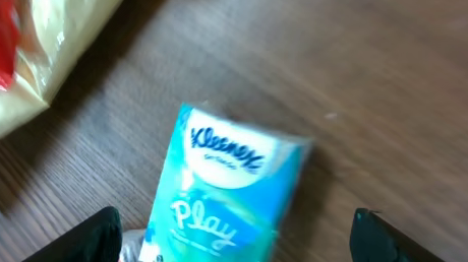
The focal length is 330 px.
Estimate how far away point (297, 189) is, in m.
0.147
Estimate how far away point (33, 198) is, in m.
0.197
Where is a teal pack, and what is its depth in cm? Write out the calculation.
Location: (233, 162)
Edges: (159, 186), (280, 221)
Size in pixels = sqrt((280 - 159)^2 + (221 - 186)^2) = 126 px
True size ≈ 5.0 cm
Distance from the camera = focal length * true size / size in pixels = 330 * 5.0 / 126 = 13.1 cm
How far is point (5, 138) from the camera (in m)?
0.206
